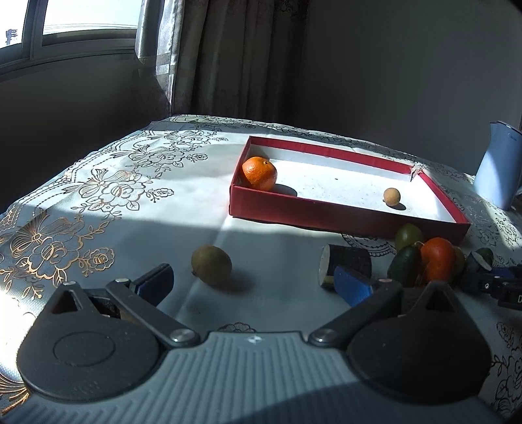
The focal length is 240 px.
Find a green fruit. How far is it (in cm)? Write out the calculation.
Position in the image: (211, 265)
Edges: (191, 265), (232, 265)
Apparent size = 232 − 191 = 41 px
Physical size ≈ 2.8 cm
Depth = focal length × physical size ÷ apparent size = 240 × 2.8 ÷ 41 = 16.4 cm
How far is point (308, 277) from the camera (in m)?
0.185
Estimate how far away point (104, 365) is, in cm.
4.2
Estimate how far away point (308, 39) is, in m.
1.095
